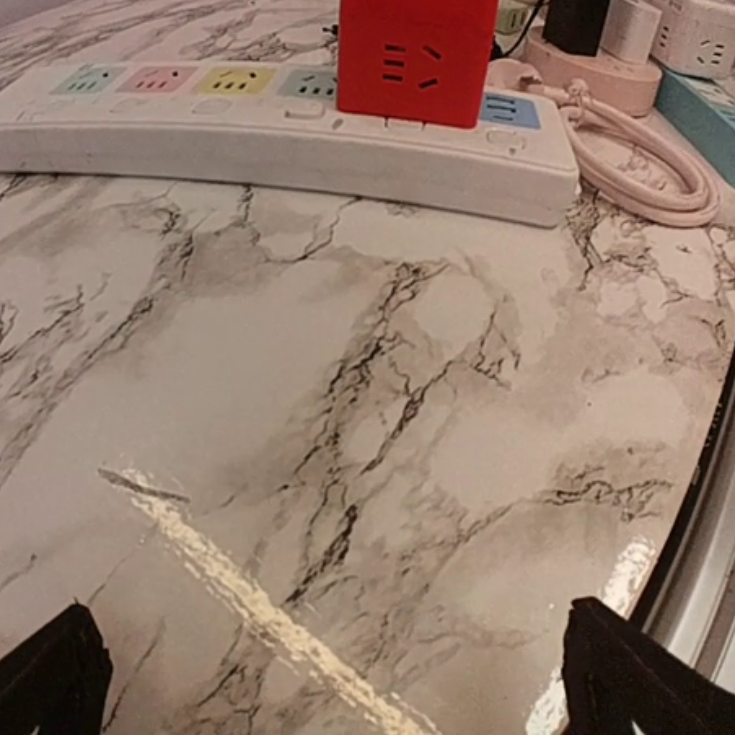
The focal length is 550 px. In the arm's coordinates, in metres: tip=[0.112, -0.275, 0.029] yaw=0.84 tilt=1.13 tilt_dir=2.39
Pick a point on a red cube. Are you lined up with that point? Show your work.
Red cube: at (414, 38)
Spot straight below the gripper: (330, 660)
Error right in the image ≈ 0.030 m
Error up in the image ≈ 0.180 m
Image right, in the arm's axes = (cos(yaw), sin(yaw)) = (cos(0.84), sin(0.84)) = (0.667, 0.745)
Image up, in the arm's axes = (-sin(yaw), cos(yaw)) = (-0.745, 0.667)
Move = error right * image right + error up * image up = 0.030 * (0.667, 0.745) + 0.180 * (-0.745, 0.667) = (-0.114, 0.142) m
Target = tip + move = (0.112, -0.275) + (-0.114, 0.142) = (-0.002, -0.133) m
Distance to move = sqrt((-0.114)^2 + 0.142^2) = 0.182 m
Lined up (within 0.02 m)? 0.182 >= 0.02, so no
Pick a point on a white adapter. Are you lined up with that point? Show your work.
White adapter: at (634, 26)
Spot straight below the gripper: (330, 660)
Error right in the image ≈ 0.199 m
Error up in the image ≈ 0.321 m
Image right, in the arm's axes = (cos(yaw), sin(yaw)) = (cos(0.84), sin(0.84)) = (0.667, 0.745)
Image up, in the arm's axes = (-sin(yaw), cos(yaw)) = (-0.745, 0.667)
Move = error right * image right + error up * image up = 0.199 * (0.667, 0.745) + 0.321 * (-0.745, 0.667) = (-0.106, 0.362) m
Target = tip + move = (0.112, -0.275) + (-0.106, 0.362) = (0.006, 0.087) m
Distance to move = sqrt((-0.106)^2 + 0.362^2) = 0.377 m
Lined up (within 0.02 m)? 0.377 >= 0.02, so no
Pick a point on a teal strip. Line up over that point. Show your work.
Teal strip: at (726, 116)
Spot straight below the gripper: (330, 660)
Error right in the image ≈ 0.243 m
Error up in the image ≈ 0.254 m
Image right, in the arm's axes = (cos(yaw), sin(yaw)) = (cos(0.84), sin(0.84)) = (0.667, 0.745)
Image up, in the arm's axes = (-sin(yaw), cos(yaw)) = (-0.745, 0.667)
Move = error right * image right + error up * image up = 0.243 * (0.667, 0.745) + 0.254 * (-0.745, 0.667) = (-0.027, 0.350) m
Target = tip + move = (0.112, -0.275) + (-0.027, 0.350) = (0.085, 0.075) m
Distance to move = sqrt((-0.027)^2 + 0.350^2) = 0.351 m
Lined up before moving (within 0.02 m)? 0.351 >= 0.02, so no
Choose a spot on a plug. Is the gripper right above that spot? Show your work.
Plug: at (577, 15)
Spot straight below the gripper: (330, 660)
Error right in the image ≈ 0.153 m
Error up in the image ≈ 0.313 m
Image right, in the arm's axes = (cos(yaw), sin(yaw)) = (cos(0.84), sin(0.84)) = (0.667, 0.745)
Image up, in the arm's axes = (-sin(yaw), cos(yaw)) = (-0.745, 0.667)
Move = error right * image right + error up * image up = 0.153 * (0.667, 0.745) + 0.313 * (-0.745, 0.667) = (-0.131, 0.323) m
Target = tip + move = (0.112, -0.275) + (-0.131, 0.323) = (-0.019, 0.048) m
Distance to move = sqrt((-0.131)^2 + 0.323^2) = 0.349 m
Lined up (within 0.02 m)? 0.349 >= 0.02, so no
